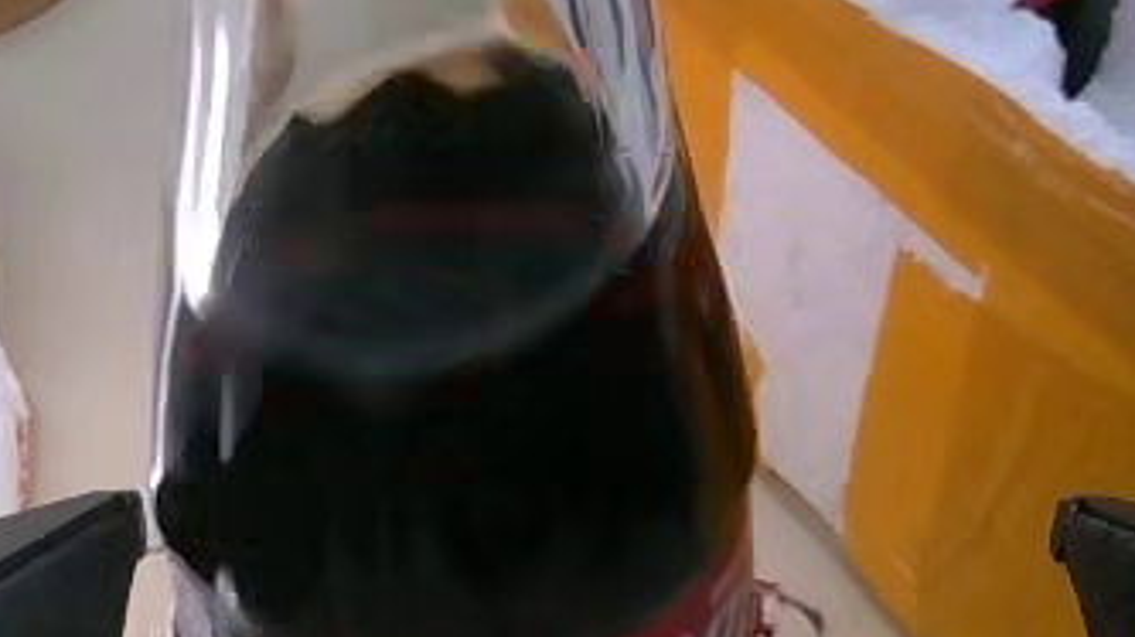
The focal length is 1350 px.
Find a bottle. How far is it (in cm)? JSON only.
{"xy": [455, 420], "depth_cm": 9.4}
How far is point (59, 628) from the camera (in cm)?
8.6
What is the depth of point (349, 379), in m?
0.10
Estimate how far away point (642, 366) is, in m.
0.10
